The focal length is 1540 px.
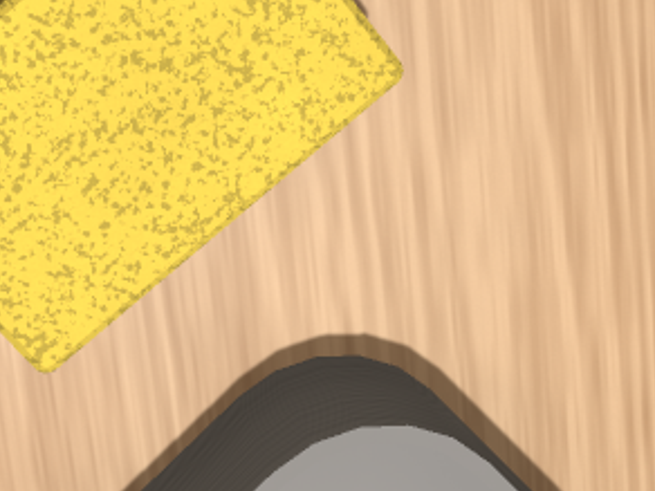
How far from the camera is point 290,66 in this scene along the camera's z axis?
0.33m

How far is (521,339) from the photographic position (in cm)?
39.9

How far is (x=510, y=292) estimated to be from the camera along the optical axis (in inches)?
15.56

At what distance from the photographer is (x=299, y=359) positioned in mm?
387

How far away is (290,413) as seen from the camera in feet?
1.19

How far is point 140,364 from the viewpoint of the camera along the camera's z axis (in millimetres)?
379

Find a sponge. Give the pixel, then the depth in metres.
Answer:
(117, 99), 0.320 metres

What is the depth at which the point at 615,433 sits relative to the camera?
0.41 metres

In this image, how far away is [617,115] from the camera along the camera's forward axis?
0.39 meters
